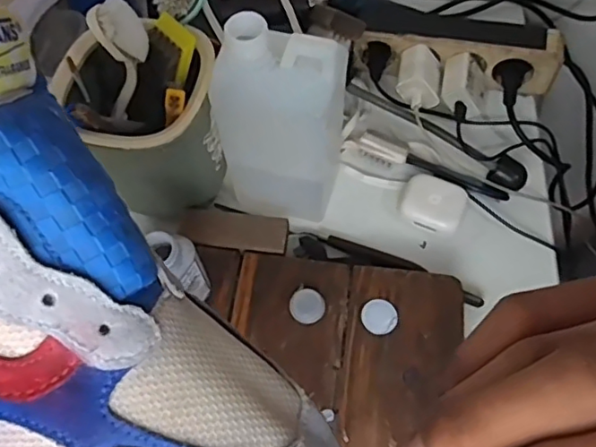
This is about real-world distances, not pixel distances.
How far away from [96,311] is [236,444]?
6.0 cm

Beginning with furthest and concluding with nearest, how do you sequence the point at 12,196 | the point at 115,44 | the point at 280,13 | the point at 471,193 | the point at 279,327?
the point at 280,13
the point at 471,193
the point at 279,327
the point at 115,44
the point at 12,196

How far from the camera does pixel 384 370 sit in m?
0.446

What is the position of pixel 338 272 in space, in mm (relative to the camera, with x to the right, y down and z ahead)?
(32, 39, 479)

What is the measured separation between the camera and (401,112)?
54.0 cm

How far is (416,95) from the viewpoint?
0.547 m

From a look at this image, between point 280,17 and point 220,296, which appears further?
point 280,17

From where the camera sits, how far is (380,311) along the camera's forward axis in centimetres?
46.1

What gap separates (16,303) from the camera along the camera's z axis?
6.36 inches

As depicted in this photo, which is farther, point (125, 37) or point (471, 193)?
point (471, 193)

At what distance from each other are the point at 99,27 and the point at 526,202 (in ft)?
1.297

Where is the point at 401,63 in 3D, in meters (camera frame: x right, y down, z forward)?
(0.102, -0.161, 0.569)

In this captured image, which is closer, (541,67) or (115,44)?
(115,44)

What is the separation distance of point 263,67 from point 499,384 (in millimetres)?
286

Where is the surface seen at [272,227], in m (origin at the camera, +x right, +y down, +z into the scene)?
(-0.022, 0.002, 0.500)

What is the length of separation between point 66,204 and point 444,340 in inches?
13.71

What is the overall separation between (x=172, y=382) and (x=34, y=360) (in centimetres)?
4.1

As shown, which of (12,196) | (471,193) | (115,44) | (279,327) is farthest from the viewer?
(471,193)

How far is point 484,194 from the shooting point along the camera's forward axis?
0.539 meters

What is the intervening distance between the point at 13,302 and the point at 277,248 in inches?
13.22

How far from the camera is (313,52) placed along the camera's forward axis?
36.7cm

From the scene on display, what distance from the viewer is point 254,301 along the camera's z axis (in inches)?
18.47

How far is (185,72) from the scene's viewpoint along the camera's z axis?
0.428m
